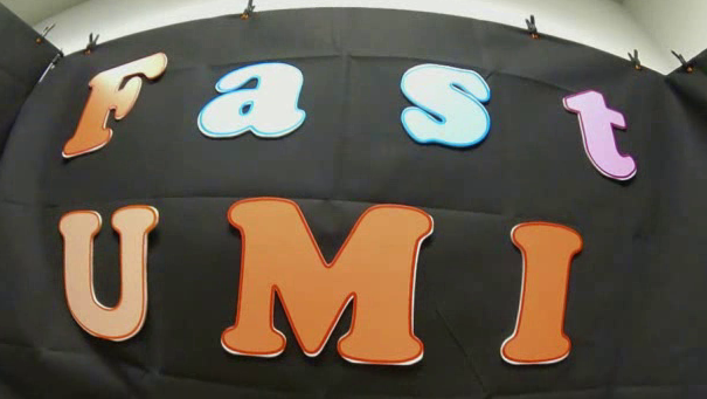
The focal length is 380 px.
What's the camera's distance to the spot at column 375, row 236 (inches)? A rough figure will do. ~23 in
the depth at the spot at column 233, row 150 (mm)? ~666 mm
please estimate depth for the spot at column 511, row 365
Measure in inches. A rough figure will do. ~21 in
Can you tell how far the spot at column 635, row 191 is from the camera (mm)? ~652 mm
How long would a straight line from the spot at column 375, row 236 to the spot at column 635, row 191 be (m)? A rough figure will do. ~0.59 m
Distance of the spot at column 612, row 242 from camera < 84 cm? yes
